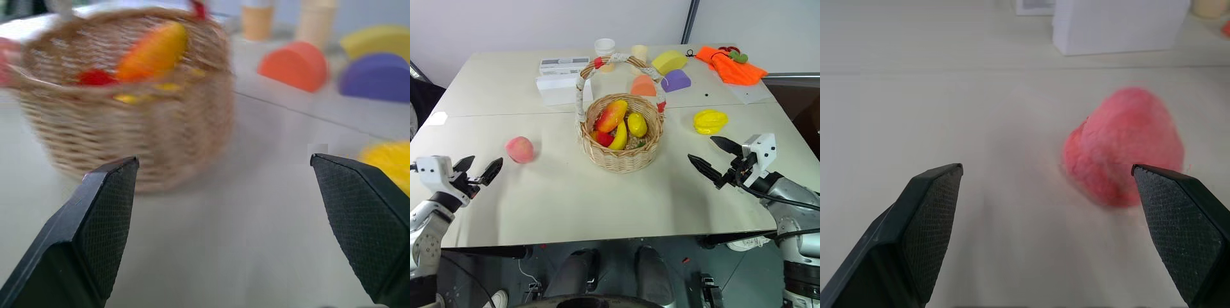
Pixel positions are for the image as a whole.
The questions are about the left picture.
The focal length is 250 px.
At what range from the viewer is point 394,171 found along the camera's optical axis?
0.598ft

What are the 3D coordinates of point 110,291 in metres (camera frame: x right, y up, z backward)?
(-0.025, -0.038, -0.069)

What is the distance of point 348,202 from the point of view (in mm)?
78

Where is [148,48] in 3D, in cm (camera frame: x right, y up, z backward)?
(-5.6, 11.1, -26.5)

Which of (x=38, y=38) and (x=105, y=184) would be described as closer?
(x=105, y=184)

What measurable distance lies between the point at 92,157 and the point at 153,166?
0.045m

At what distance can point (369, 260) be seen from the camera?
0.226 feet

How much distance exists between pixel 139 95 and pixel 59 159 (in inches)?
3.87

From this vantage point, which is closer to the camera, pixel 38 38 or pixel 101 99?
pixel 101 99

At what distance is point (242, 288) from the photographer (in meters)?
0.155

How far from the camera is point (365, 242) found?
0.230ft

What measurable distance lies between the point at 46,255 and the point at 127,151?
12.5 centimetres

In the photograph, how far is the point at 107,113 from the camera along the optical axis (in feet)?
0.513

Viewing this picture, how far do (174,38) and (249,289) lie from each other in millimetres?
242

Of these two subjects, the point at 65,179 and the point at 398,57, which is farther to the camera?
the point at 398,57

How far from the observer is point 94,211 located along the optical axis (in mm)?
64

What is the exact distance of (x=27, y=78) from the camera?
162mm
